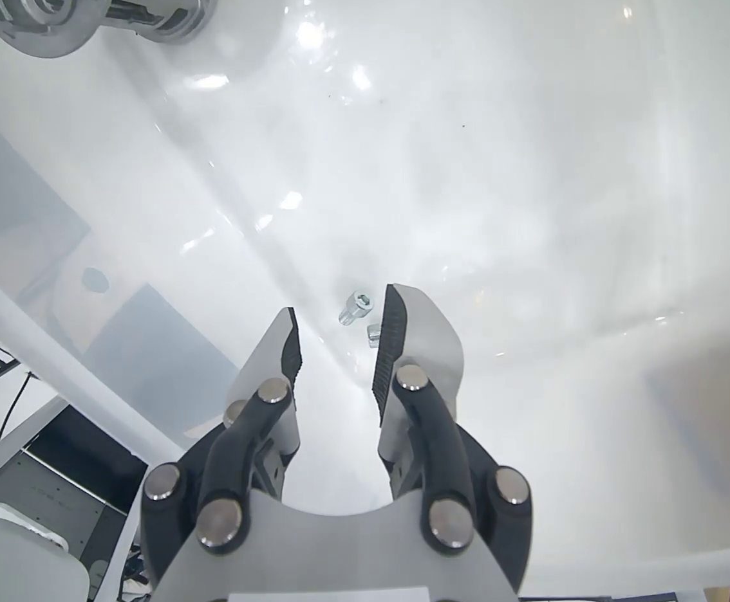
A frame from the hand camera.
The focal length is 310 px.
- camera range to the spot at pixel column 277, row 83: 10.9 cm.
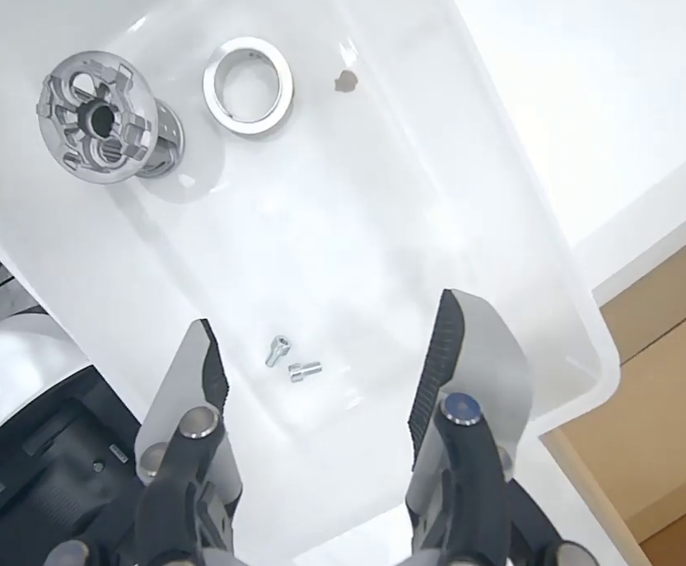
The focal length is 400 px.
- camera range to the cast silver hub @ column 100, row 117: 18.0 cm.
